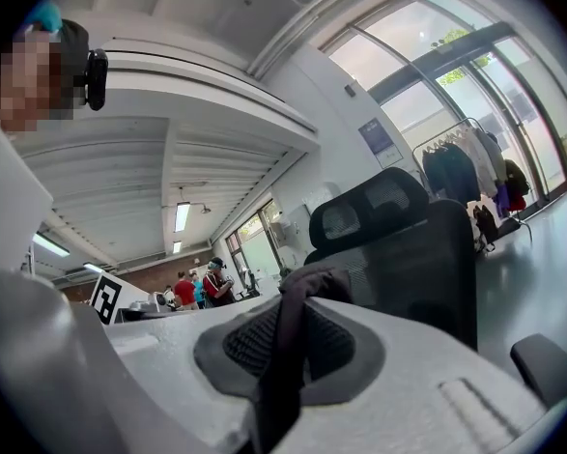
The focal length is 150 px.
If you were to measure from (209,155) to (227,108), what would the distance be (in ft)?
3.03

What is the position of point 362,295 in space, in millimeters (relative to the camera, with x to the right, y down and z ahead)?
(241, 210, 391)

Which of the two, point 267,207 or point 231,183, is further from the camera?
point 267,207

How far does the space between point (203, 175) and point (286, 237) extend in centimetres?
169.5

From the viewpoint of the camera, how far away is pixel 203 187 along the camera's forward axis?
246.2 centimetres

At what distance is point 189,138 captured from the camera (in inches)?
55.36

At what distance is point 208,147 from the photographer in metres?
1.66

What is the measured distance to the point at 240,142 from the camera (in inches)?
72.55

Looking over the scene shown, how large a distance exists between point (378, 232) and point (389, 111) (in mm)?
2431

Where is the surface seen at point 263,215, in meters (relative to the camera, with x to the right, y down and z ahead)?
(-0.527, -0.288, 3.763)

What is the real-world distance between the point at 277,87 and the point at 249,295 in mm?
5114

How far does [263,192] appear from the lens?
3130mm

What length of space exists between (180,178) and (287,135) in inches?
67.21

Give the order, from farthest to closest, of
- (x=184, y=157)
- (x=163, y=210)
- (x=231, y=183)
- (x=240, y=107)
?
(x=231, y=183), (x=163, y=210), (x=184, y=157), (x=240, y=107)

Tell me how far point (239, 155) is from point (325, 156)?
1332 millimetres

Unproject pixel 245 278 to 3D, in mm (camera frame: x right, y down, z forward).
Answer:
(-1108, 1514, 4113)

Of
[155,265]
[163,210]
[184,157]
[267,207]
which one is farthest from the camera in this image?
[155,265]

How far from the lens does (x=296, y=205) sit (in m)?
2.62

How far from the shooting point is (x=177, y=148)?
1432 millimetres

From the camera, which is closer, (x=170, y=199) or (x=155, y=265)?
(x=170, y=199)

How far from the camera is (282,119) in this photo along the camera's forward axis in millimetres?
1587

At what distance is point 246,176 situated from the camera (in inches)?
107.44

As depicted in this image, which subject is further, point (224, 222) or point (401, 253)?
point (224, 222)
